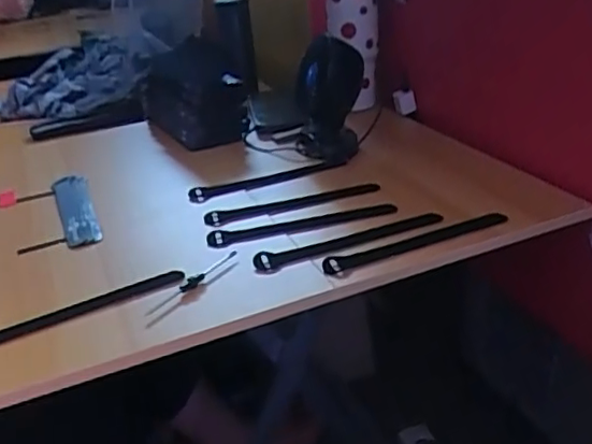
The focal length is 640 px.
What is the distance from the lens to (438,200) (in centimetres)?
80.2

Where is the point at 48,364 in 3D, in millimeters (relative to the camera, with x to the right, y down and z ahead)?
(-191, 110, 494)

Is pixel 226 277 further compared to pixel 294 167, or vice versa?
pixel 294 167

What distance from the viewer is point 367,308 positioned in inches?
43.91

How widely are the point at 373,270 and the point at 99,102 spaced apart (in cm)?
97.3

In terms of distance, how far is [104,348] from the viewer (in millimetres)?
494

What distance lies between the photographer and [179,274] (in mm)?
592

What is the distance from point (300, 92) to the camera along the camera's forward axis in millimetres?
992

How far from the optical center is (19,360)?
1.671 feet

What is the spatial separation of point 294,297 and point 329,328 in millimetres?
585

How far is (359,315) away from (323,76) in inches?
16.61

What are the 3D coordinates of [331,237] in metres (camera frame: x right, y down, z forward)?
(0.037, 0.016, 0.656)

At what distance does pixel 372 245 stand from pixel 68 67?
4.322 feet

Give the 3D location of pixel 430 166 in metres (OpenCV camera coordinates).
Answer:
(0.178, -0.074, 0.839)

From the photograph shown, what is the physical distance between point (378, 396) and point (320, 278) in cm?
68.4

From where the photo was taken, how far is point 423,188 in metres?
0.806

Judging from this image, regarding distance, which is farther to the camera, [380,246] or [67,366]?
[380,246]

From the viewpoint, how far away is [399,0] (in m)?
1.177

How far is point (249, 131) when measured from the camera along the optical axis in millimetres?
1019

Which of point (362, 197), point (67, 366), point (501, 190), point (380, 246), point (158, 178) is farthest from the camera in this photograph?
point (158, 178)

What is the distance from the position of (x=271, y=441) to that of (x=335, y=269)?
0.413 meters

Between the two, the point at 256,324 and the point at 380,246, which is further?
the point at 380,246

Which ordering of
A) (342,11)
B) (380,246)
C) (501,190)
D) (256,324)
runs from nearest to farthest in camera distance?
(256,324) → (380,246) → (501,190) → (342,11)
